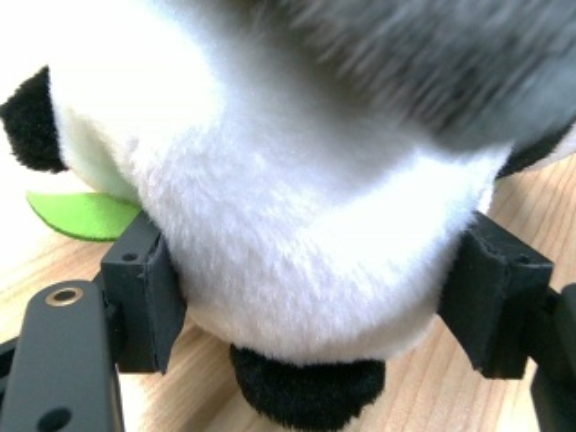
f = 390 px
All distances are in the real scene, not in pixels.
est. distance the spot at pixel column 233, row 359 to the spot at pixel column 411, row 290: 6 cm
deeper object, the spot at pixel column 373, row 265 vs the green felt leaf at column 85, row 215: The green felt leaf at column 85, row 215
straight-line distance the spot at pixel column 168, row 216 to the green felt leaf at column 85, row 215: 8 cm
the spot at pixel column 411, row 290 camera range: 9 cm
distance camera to the spot at pixel column 296, row 69: 8 cm
viewer distance to the spot at pixel column 380, row 96: 8 cm
camera depth of the spot at pixel column 233, row 359: 12 cm
the spot at pixel column 515, row 213 depth (from camera): 21 cm
